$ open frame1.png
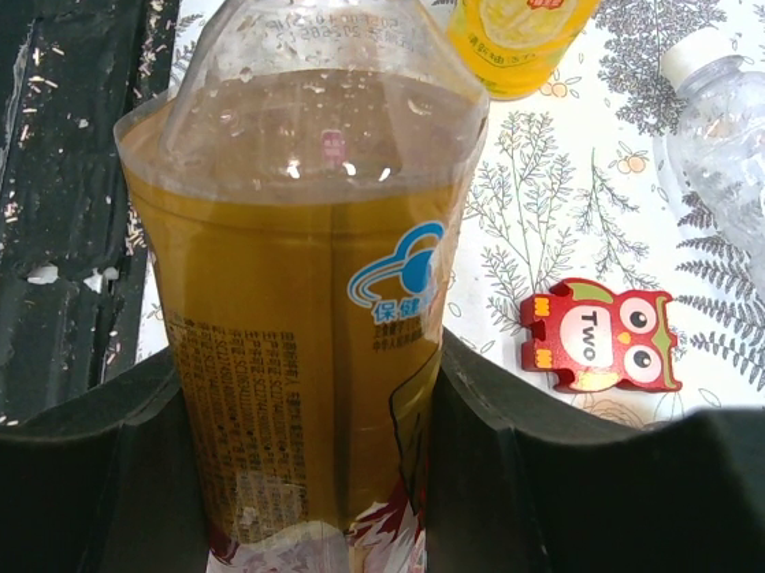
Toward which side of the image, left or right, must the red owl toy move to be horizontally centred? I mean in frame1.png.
left
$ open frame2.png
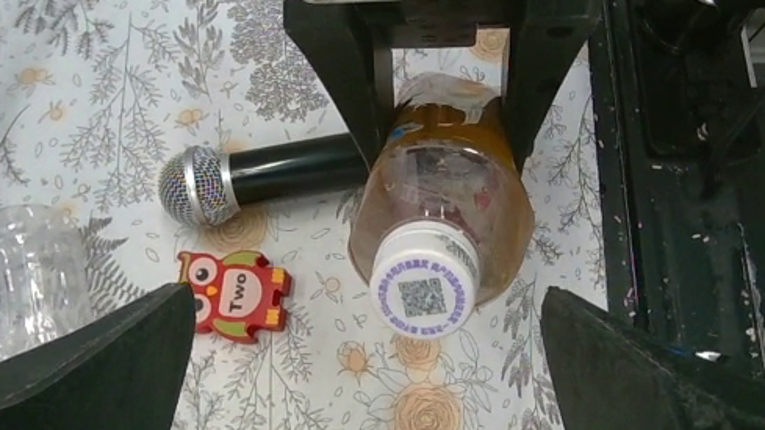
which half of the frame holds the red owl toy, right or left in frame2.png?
left
